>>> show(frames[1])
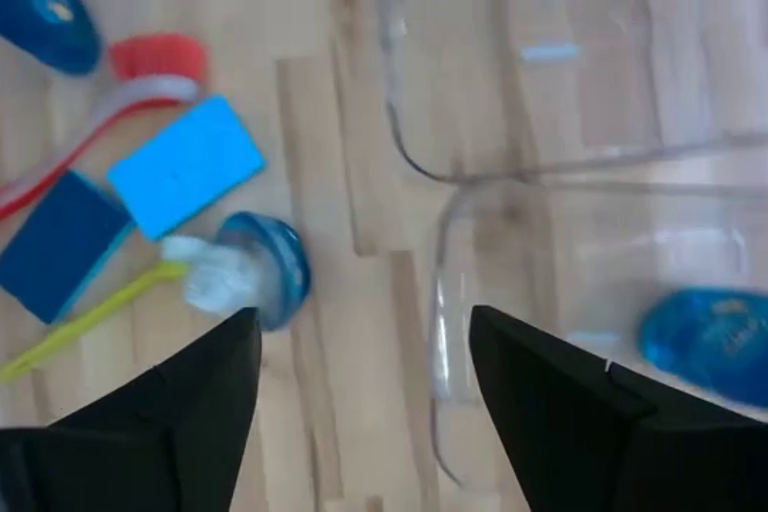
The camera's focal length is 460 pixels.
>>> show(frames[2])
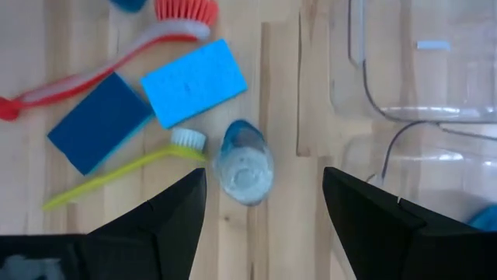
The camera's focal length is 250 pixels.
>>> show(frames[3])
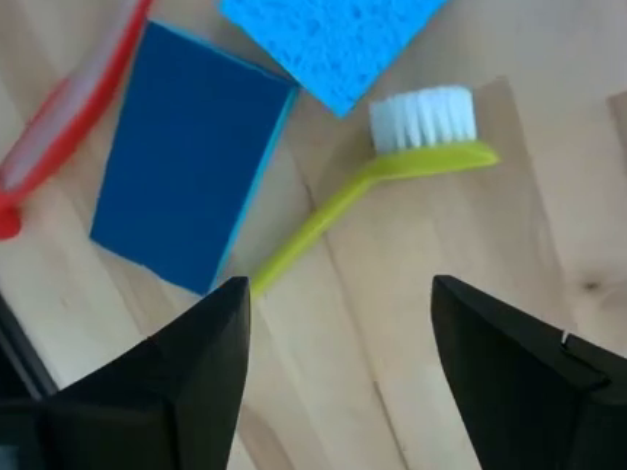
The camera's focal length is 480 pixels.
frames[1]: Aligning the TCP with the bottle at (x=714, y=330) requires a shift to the right.
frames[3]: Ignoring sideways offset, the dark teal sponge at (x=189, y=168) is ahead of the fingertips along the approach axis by 4 in.
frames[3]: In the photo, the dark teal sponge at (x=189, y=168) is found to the left of the gripper.
